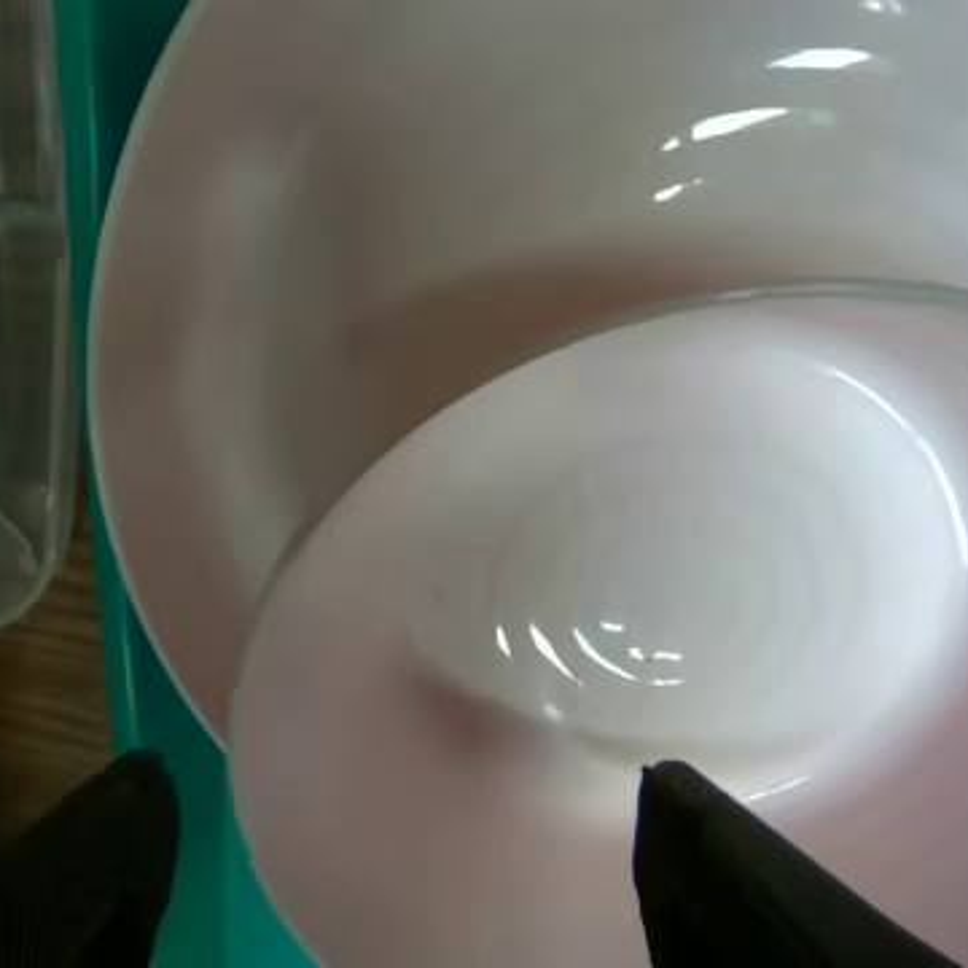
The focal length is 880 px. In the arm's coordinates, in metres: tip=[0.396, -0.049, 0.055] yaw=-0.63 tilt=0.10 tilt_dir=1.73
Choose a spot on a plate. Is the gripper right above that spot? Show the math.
Plate: at (676, 539)
Going straight down, the gripper lands at: (424, 589)
Error right in the image ≈ 0.039 m
Error up in the image ≈ 0.008 m
Image right, in the arm's axes = (cos(yaw), sin(yaw)) = (cos(-0.63), sin(-0.63)) = (0.808, -0.589)
Image up, in the arm's axes = (-sin(yaw), cos(yaw)) = (0.589, 0.808)
Move = error right × image right + error up × image up = 0.039 × (0.808, -0.589) + 0.008 × (0.589, 0.808) = (0.036, -0.017) m
Target = tip + move = (0.396, -0.049) + (0.036, -0.017) = (0.432, -0.066) m
Distance to move = √(0.036² + (-0.017)²) = 0.040 m
Lined up (within 0.02 m)? 0.040 ≥ 0.02, so no
